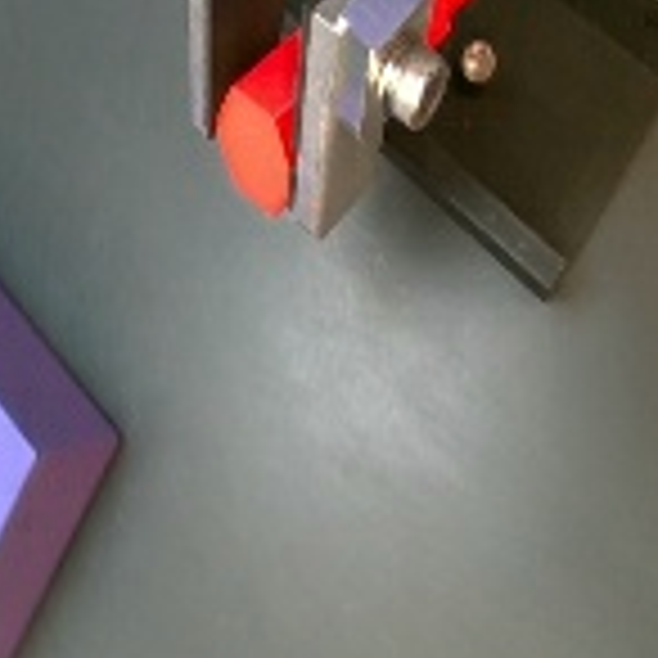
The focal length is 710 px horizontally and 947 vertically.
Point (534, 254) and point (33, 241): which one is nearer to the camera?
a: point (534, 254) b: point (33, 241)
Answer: a
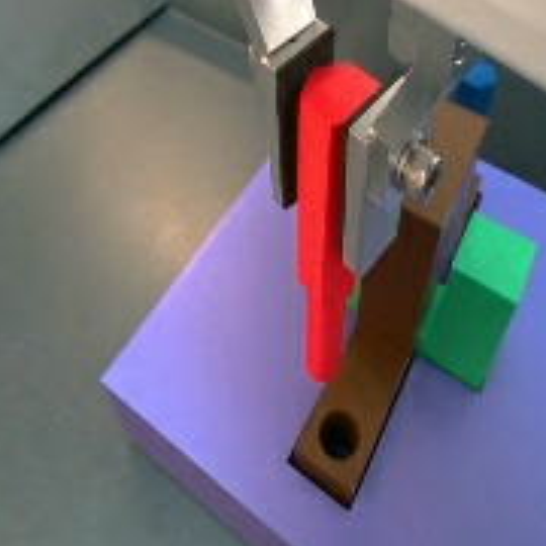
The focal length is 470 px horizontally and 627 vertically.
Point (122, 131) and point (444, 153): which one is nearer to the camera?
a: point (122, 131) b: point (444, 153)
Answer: b
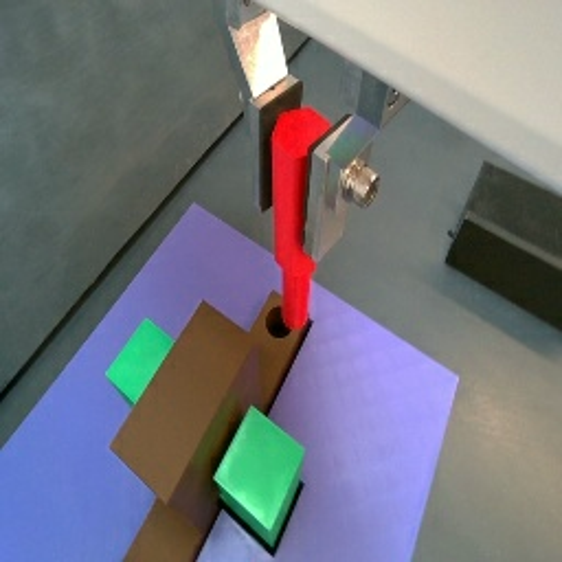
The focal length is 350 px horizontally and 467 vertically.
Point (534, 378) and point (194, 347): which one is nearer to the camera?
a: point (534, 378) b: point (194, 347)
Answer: b
